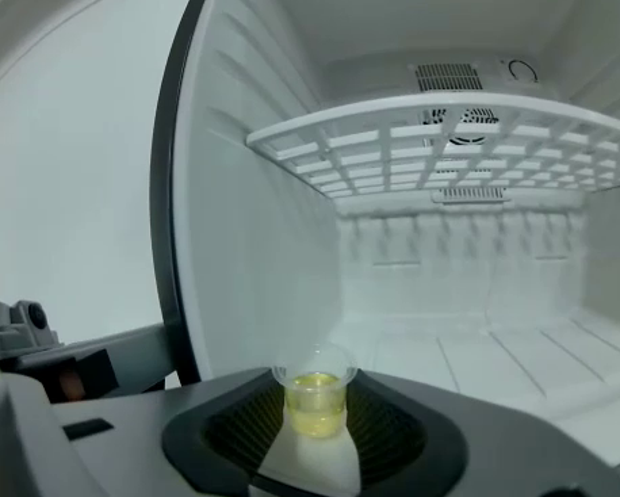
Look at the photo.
1. Can you tell how far the point at (206, 259) is from the camera, in inches? Leave out the unit.
3.1
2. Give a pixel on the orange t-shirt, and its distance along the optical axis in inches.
no orange t-shirt visible
3. Point to the cup.
(317, 401)
4. Depth-wise, which is further back, the point at (203, 281) or the point at (429, 267)?
point at (429, 267)
